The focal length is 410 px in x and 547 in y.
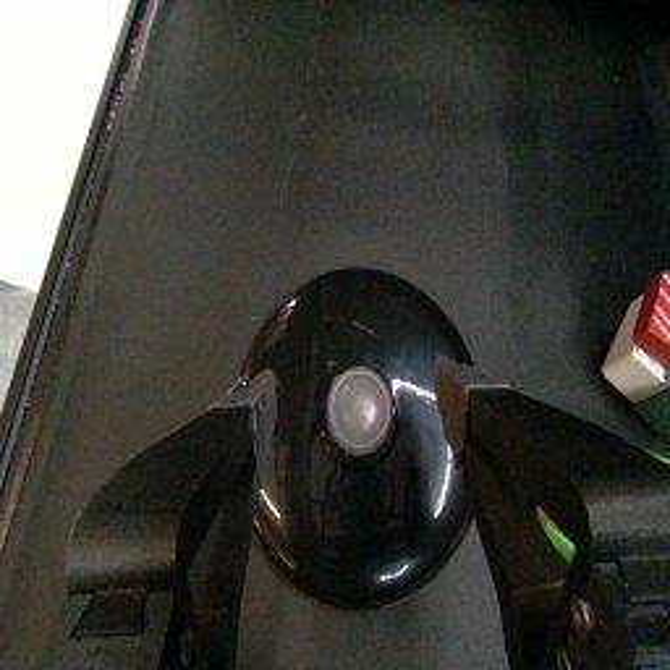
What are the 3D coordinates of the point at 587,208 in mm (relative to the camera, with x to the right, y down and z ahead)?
(147, -55, 239)

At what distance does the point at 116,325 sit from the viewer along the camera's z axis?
0.221 m

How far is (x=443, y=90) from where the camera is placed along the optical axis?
262 mm

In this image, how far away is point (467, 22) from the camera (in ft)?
0.911

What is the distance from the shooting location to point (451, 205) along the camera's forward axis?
23.9cm

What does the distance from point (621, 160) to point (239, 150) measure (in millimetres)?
234

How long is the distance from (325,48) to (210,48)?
0.252ft

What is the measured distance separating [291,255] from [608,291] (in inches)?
6.93

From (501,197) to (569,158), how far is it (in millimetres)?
50

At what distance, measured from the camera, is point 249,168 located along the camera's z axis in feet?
0.808

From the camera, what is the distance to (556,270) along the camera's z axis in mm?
228

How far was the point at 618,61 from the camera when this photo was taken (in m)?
0.270

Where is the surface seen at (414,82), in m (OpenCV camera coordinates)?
(0.050, -0.121, 0.264)

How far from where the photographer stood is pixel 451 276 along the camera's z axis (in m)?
0.227

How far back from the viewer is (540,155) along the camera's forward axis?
24.9cm

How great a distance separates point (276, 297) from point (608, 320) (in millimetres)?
180

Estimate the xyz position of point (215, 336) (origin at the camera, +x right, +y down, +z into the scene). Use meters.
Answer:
(-0.064, 0.001, 0.217)

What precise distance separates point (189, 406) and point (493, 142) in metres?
0.211
